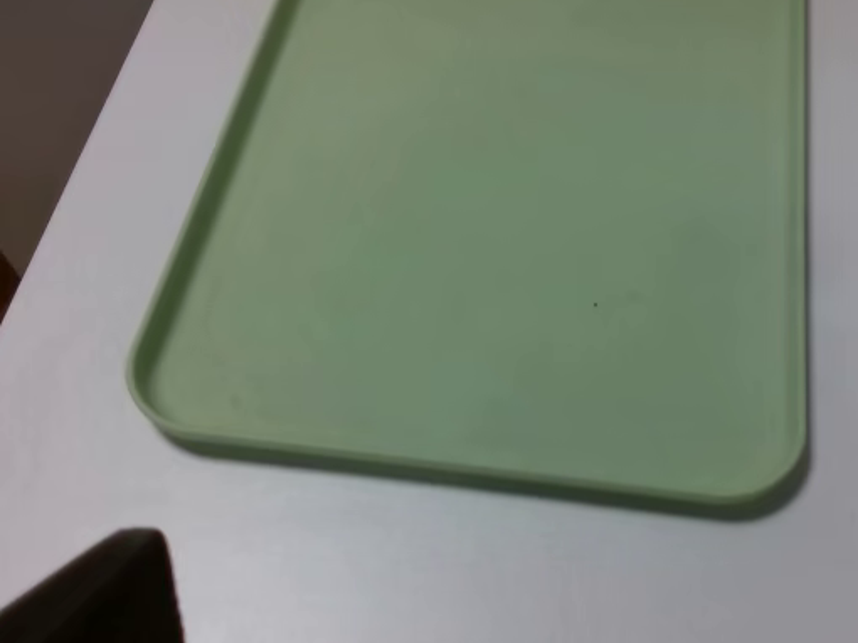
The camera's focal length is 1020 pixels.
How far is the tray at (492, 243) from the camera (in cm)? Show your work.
True size ≈ 27.5 cm
Edge pixels: (189, 218), (803, 218)
Size in the image = 803 − 189 = 614 px
Depth = focal length × true size ÷ size in the image = 1020 × 27.5 ÷ 614 = 45.7 cm
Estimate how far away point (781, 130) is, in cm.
49.4
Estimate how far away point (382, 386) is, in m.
0.416
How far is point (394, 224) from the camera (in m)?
0.464
